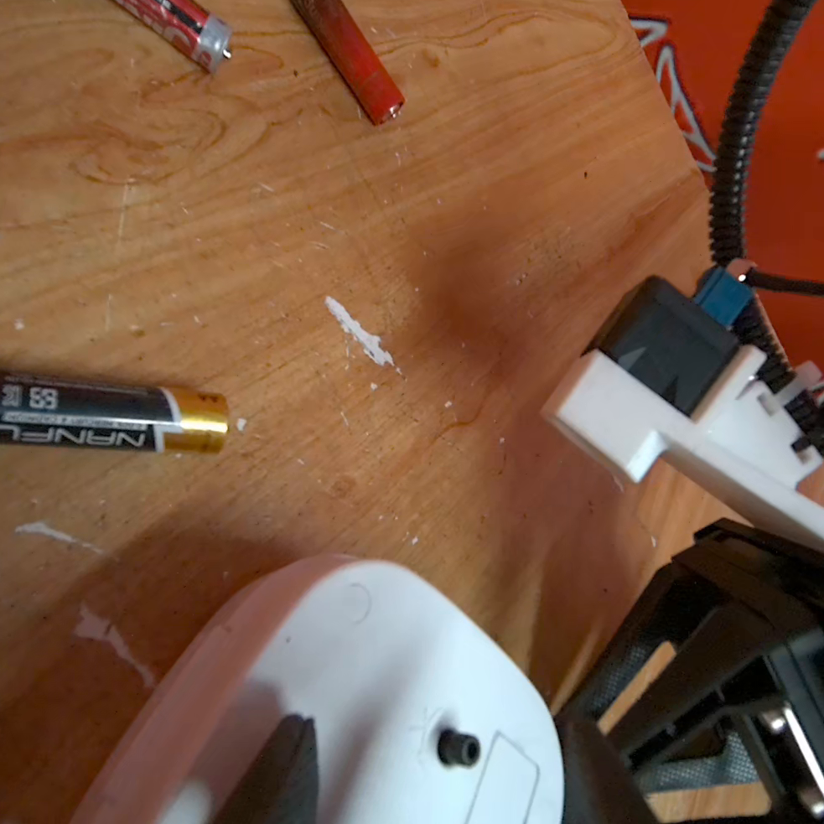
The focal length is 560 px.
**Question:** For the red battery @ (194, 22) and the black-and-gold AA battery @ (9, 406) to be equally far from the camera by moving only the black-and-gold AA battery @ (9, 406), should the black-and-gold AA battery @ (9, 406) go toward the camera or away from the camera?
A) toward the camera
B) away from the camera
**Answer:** B

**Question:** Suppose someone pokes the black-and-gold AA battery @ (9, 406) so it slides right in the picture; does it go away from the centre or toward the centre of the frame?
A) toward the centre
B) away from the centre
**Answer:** A

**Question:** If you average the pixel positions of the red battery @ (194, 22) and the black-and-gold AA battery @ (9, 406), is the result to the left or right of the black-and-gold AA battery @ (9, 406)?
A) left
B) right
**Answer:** B

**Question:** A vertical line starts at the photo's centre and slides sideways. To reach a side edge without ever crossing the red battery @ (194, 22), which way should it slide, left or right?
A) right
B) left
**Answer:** A

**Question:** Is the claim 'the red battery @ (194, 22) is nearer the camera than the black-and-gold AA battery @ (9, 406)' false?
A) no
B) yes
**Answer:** B

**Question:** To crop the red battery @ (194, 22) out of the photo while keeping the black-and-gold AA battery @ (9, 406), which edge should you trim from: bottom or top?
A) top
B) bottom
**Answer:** A

